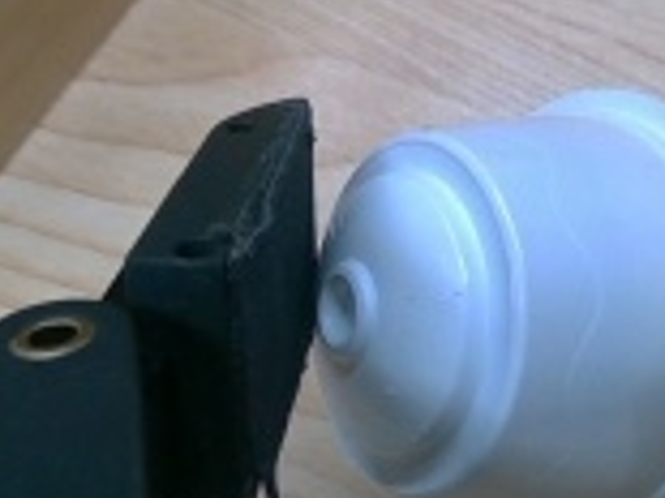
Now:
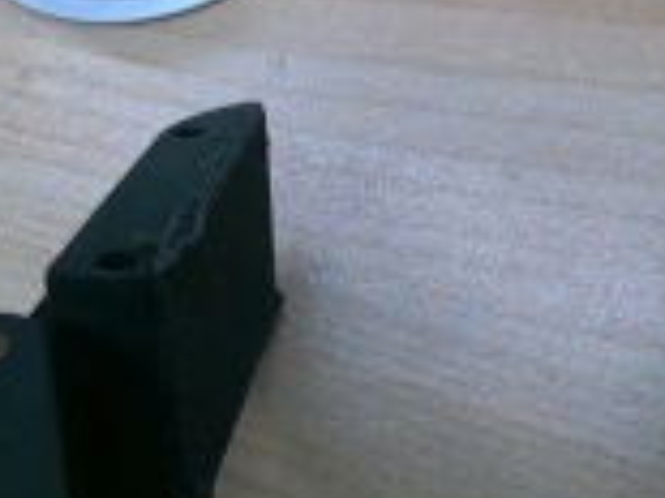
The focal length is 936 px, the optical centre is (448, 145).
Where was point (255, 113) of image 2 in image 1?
on the gripper
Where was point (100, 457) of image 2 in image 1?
on the gripper
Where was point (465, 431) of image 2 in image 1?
out of view
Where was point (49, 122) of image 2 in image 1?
out of view
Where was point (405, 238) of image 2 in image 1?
out of view
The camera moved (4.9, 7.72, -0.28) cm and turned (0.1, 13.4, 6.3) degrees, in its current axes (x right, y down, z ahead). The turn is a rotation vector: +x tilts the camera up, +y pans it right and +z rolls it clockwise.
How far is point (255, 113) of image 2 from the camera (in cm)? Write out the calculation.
Match in image 1: it moves with the camera, so can't triangulate
Depth by eye ~ 9.0 cm
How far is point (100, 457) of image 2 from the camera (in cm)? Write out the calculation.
Match in image 1: it moves with the camera, so can't triangulate
Depth by eye ~ 6.7 cm
